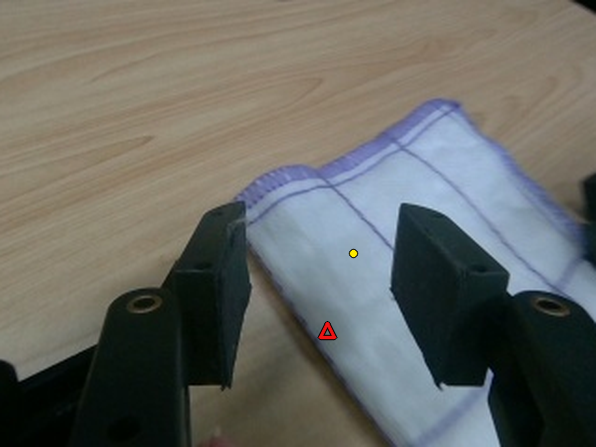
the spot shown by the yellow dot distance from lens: 138 millimetres
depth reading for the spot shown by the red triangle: 131 millimetres
